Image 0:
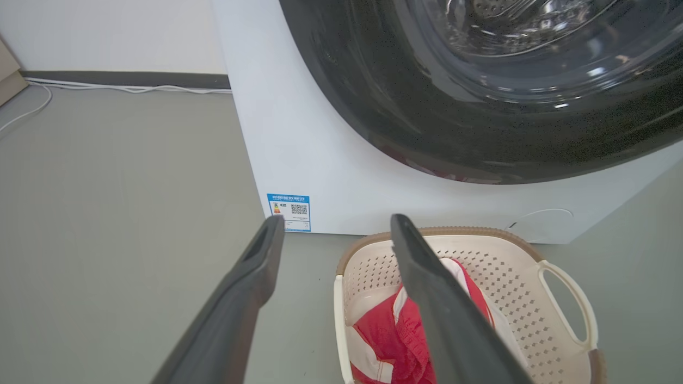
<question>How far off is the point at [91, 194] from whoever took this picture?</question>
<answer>~56.7 cm</answer>
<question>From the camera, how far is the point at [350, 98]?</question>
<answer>~24.8 cm</answer>
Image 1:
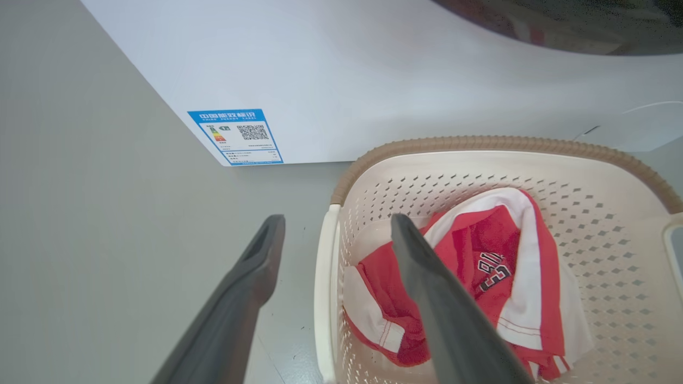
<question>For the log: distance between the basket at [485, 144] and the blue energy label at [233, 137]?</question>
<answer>~24.3 cm</answer>
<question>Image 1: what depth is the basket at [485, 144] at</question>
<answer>~21.3 cm</answer>
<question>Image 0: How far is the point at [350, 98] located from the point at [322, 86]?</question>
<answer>~2.9 cm</answer>
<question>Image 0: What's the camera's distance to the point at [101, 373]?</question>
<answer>~36.6 cm</answer>
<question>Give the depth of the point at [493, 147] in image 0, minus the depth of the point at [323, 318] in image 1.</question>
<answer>12.6 cm</answer>
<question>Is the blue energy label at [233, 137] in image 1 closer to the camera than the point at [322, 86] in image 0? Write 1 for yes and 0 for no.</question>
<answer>0</answer>
